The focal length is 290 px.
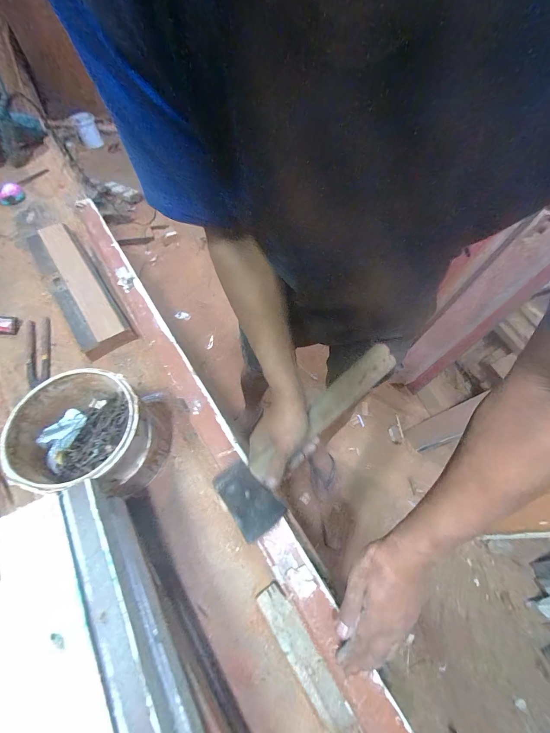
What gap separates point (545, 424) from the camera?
0.244 meters

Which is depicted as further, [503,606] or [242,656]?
[503,606]

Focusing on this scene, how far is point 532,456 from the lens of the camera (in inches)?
10.02

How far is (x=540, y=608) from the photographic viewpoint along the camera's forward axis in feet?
3.070

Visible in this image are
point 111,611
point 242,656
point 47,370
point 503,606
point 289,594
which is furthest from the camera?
point 503,606

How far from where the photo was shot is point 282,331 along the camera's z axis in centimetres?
40.5

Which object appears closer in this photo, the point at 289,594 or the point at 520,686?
the point at 289,594

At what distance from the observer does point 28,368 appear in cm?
65.0

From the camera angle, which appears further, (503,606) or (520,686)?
(503,606)

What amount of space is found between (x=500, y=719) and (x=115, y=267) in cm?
162.7

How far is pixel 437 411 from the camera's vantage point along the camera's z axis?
127.8 centimetres

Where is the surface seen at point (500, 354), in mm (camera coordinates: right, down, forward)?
(820, -43, 1063)

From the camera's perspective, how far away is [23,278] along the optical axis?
0.795 metres

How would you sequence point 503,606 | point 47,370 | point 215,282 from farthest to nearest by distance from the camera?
point 215,282 → point 503,606 → point 47,370

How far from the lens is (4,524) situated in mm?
346

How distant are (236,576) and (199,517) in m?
0.117

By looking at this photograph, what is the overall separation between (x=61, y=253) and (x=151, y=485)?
64.3cm

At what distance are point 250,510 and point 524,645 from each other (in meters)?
1.206

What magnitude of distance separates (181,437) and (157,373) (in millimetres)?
168

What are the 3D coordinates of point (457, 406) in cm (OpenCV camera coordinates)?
(78.2, 17.2, 125.6)

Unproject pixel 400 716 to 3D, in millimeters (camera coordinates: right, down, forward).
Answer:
(148, 414, 346)

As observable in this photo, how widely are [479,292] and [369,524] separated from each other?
35.13 inches

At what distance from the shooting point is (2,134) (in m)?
0.963
